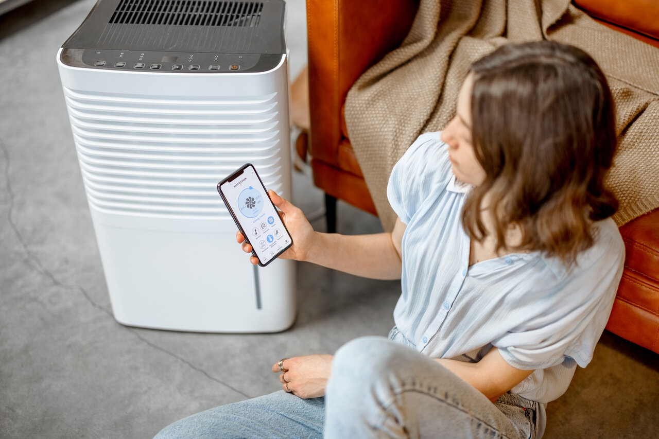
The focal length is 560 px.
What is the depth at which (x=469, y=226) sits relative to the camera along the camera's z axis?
2.30ft

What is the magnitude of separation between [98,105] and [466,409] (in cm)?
72

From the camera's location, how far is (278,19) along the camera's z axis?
3.33ft

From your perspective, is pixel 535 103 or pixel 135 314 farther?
pixel 135 314

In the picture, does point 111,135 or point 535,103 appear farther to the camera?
point 111,135

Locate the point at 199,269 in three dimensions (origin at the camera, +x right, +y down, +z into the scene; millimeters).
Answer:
(-270, 104, 1172)

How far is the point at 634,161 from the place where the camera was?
1025 mm

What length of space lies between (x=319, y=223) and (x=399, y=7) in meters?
0.62

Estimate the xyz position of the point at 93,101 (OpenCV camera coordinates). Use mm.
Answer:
(-381, -192, 914)

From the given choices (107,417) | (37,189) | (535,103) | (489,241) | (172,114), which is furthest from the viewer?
(37,189)

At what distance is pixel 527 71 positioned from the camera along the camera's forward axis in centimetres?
57

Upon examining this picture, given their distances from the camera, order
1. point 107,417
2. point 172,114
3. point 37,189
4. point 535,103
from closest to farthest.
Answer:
point 535,103, point 172,114, point 107,417, point 37,189

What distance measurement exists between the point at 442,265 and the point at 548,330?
162 mm

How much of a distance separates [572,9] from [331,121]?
2.07 ft

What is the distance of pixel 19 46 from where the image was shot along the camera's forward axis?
2.28 m

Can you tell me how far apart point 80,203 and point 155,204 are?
0.71 metres

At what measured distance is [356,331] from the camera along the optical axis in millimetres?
1334

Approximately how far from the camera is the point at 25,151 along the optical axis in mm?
1797

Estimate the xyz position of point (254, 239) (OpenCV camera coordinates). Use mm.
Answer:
(-115, 31, 868)

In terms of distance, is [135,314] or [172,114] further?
[135,314]

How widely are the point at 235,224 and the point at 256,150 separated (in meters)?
0.17

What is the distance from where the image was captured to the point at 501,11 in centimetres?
129

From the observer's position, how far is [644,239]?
37.5 inches
